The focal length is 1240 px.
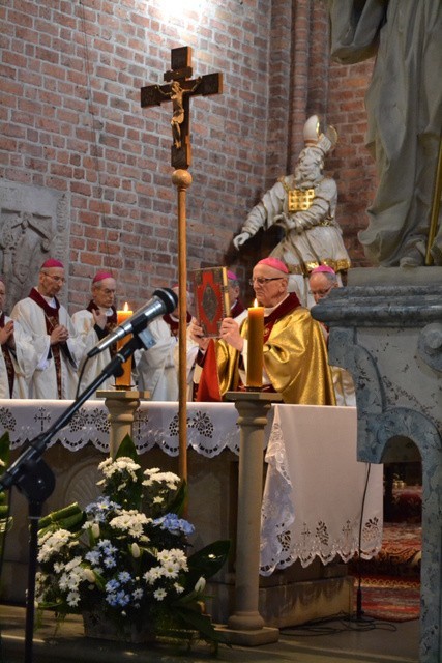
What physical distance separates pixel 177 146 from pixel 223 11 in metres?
6.90

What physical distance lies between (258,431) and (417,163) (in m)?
1.30

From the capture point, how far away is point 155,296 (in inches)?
133

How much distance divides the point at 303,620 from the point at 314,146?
6.78 m

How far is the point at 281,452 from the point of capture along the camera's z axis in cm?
527

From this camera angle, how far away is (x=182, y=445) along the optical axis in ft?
17.4

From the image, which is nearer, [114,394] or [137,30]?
[114,394]

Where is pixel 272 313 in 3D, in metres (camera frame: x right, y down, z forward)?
(0.27, -0.10, 6.58)

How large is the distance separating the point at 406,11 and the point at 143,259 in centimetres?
651

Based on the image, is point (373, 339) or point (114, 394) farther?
point (114, 394)

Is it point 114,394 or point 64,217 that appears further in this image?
point 64,217

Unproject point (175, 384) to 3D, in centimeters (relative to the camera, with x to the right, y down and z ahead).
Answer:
(-38, 44, 1030)

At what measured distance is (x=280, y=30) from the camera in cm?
1257

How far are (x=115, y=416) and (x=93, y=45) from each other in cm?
594

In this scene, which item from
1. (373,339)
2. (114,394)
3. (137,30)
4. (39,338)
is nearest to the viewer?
(373,339)

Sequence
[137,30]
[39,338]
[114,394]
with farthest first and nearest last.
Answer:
1. [137,30]
2. [39,338]
3. [114,394]

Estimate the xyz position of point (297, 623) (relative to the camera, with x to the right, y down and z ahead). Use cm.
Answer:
(34, 129, 551)

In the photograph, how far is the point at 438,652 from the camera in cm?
427

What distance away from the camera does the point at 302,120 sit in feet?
40.6

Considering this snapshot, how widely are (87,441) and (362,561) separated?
89.0 inches

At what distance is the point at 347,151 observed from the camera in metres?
12.3

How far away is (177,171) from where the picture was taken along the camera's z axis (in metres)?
5.40

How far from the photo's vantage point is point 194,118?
1164 cm
